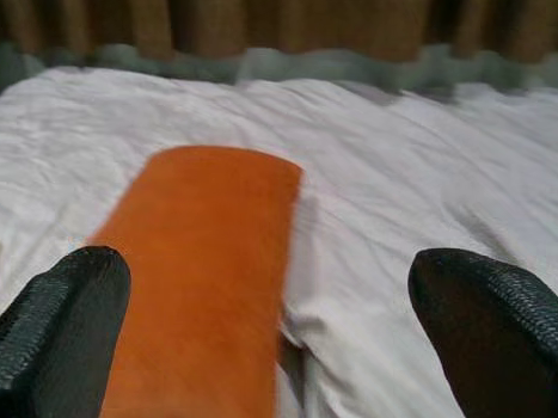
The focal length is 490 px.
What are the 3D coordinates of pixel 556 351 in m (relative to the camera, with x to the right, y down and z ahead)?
(0.036, 0.019, 0.066)

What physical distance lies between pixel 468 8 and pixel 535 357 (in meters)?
1.05

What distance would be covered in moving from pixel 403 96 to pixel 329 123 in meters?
0.21

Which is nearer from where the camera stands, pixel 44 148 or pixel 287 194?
pixel 287 194

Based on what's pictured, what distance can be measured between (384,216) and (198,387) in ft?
1.45

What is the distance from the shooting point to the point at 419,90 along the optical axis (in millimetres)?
1107

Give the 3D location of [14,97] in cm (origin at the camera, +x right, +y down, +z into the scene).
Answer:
(-58.7, -24.9, 104.4)

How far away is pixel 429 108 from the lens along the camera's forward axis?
1.01m

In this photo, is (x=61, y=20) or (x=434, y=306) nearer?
(x=434, y=306)

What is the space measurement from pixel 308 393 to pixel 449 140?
2.155ft

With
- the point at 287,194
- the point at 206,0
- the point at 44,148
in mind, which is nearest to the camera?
the point at 287,194

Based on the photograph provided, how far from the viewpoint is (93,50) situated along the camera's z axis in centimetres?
114.5

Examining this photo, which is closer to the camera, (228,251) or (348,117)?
(228,251)

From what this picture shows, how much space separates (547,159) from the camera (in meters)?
0.83

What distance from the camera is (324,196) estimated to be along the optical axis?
0.74m

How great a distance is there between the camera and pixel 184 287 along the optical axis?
385 millimetres

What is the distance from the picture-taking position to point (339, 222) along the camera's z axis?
2.209 ft

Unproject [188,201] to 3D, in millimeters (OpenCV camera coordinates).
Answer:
(-97, -8, 510)

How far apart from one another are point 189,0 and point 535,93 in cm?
75.9

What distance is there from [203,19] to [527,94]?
0.70m

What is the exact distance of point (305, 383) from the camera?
1.206 feet

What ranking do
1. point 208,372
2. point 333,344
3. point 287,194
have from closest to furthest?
point 208,372, point 333,344, point 287,194

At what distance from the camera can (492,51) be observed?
1.06m
